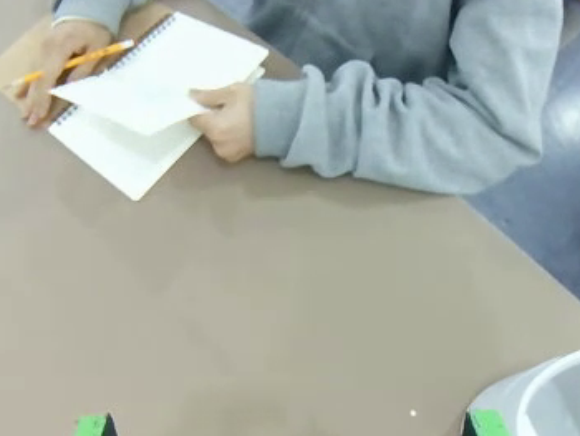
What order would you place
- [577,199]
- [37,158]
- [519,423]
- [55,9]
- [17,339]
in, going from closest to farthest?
[519,423]
[17,339]
[37,158]
[55,9]
[577,199]

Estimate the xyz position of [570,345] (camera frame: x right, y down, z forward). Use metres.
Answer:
(0.292, 0.129, 0.571)

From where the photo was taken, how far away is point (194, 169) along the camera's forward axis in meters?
0.622

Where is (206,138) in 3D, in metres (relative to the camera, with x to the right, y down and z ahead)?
(-0.089, -0.085, 0.636)

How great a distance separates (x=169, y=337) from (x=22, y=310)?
155 millimetres

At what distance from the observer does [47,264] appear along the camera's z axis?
22.66 inches

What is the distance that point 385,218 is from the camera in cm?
61.3

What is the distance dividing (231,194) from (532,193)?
51.16 inches

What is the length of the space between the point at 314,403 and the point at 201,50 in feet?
1.346

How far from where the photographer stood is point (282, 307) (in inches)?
22.49

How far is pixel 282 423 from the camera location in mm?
529

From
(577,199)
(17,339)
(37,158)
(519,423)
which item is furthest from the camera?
(577,199)

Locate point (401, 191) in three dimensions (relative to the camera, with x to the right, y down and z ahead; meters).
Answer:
(0.117, -0.029, 0.626)

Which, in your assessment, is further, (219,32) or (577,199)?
(577,199)

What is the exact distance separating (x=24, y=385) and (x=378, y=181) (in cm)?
40.6

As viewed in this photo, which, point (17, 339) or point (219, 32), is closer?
point (17, 339)

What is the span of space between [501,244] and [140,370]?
15.29 inches

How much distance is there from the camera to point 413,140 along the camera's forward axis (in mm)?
576

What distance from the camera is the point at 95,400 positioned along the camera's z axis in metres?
0.528

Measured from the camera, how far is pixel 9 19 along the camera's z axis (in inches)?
27.35

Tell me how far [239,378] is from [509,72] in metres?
0.389

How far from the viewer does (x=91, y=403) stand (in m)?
0.526

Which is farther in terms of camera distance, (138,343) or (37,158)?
(37,158)
